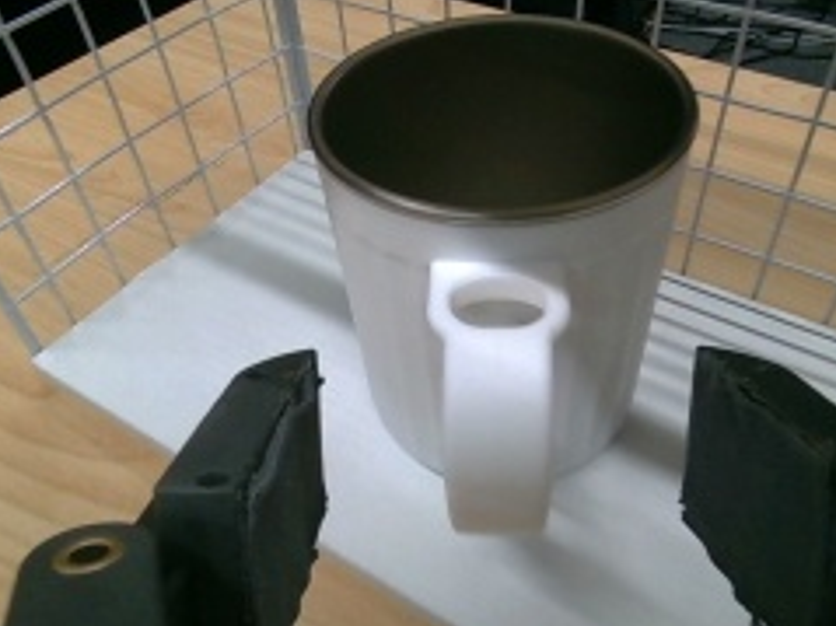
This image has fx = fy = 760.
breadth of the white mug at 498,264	7.7cm
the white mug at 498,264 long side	12.7cm
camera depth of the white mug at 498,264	14.9cm
